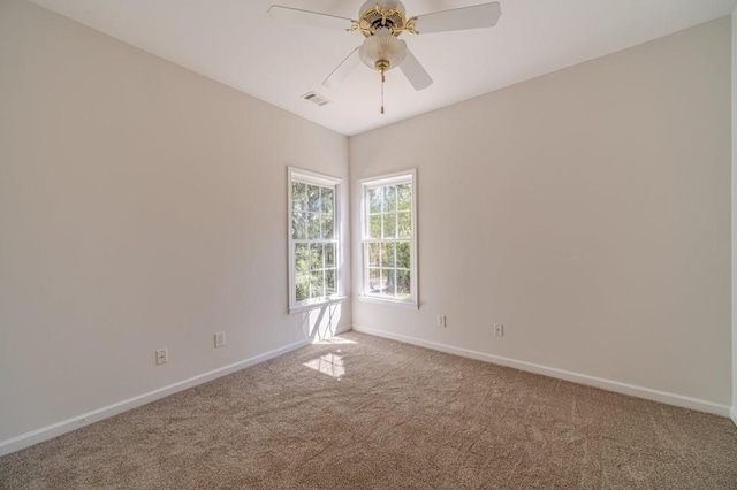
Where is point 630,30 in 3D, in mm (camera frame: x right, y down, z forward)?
(1919, -1573, 2236)

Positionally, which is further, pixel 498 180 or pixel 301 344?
pixel 301 344

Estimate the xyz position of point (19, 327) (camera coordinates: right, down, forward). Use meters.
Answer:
(-2.16, 0.51, 1.89)

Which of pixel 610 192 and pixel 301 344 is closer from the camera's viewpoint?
pixel 610 192

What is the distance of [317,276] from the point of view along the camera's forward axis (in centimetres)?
395

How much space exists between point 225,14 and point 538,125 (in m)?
2.71

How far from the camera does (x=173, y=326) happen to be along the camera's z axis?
2.59m

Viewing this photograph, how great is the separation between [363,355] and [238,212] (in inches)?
79.2

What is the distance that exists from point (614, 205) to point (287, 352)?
3.46 metres

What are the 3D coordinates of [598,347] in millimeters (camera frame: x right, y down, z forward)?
(1943, 872, 2582)

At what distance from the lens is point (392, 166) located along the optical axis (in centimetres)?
389

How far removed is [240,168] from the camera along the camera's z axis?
3080 millimetres

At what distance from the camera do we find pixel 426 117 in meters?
3.58

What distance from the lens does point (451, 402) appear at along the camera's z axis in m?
2.39

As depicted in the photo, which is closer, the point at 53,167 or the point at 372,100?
the point at 53,167

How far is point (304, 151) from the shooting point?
3736 millimetres

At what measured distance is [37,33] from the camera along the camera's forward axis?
1.97 m

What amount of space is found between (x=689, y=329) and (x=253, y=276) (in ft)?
12.1

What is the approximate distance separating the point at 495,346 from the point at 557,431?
1162 millimetres

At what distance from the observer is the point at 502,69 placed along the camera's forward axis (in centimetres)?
272

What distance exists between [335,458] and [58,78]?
3.04 metres

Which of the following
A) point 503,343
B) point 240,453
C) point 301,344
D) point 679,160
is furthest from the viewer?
point 301,344

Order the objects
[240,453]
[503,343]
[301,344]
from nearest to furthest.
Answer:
[240,453] → [503,343] → [301,344]
